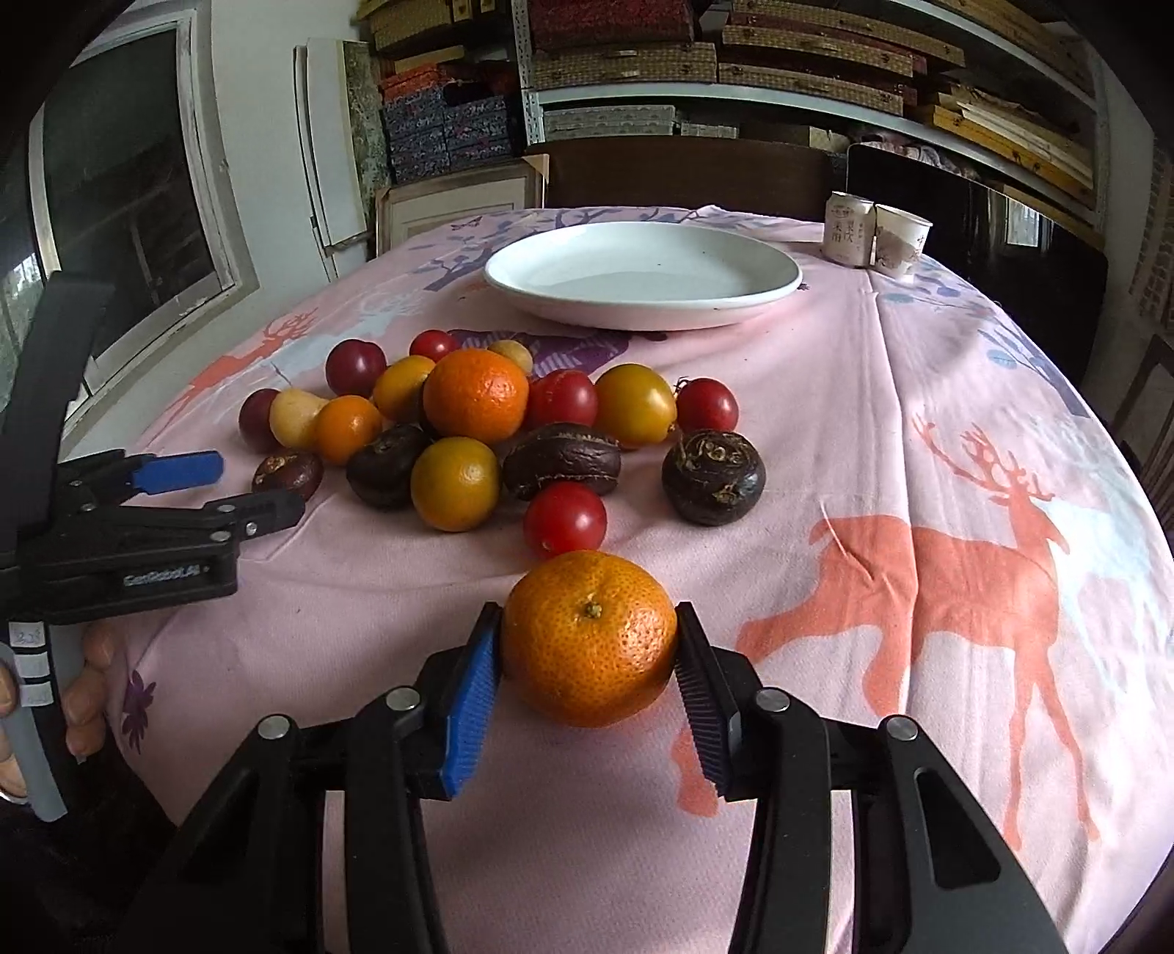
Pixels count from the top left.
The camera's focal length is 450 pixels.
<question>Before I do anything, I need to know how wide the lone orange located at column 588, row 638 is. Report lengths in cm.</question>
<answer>4 centimetres</answer>
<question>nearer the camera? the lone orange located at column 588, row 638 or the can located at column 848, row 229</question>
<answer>the lone orange</answer>
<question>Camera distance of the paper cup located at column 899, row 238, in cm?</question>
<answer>36 centimetres</answer>
